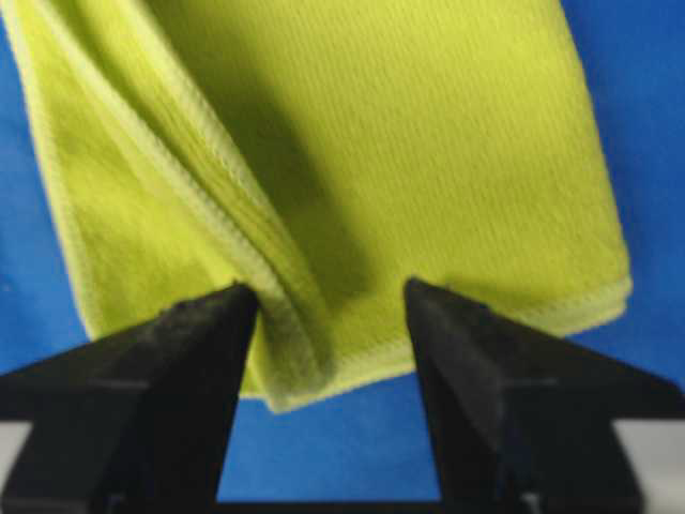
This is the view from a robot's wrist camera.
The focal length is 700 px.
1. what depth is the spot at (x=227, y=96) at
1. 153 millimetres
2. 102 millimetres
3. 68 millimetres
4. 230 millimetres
1
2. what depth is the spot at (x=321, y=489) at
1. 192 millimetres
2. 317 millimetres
1
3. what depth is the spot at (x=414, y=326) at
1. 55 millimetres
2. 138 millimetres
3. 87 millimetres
2
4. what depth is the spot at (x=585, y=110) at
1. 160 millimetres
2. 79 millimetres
1
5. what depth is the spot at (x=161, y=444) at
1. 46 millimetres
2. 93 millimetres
2
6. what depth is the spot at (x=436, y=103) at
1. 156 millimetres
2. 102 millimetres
1
